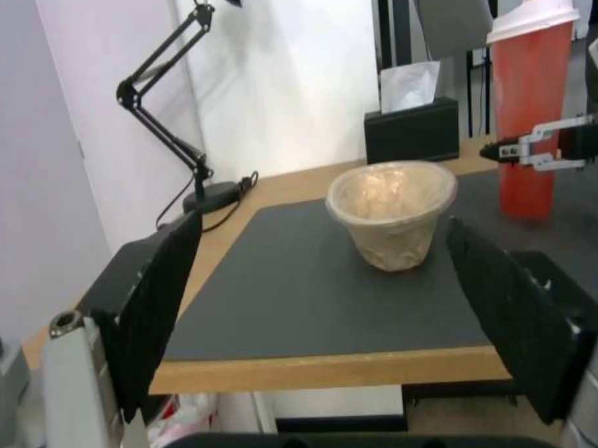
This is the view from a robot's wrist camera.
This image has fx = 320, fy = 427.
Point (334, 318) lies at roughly 33 cm from the camera.
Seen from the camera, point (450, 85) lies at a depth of 266 cm.
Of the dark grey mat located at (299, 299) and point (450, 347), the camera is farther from the dark grey mat located at (299, 299).
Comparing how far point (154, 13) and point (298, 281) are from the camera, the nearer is point (298, 281).
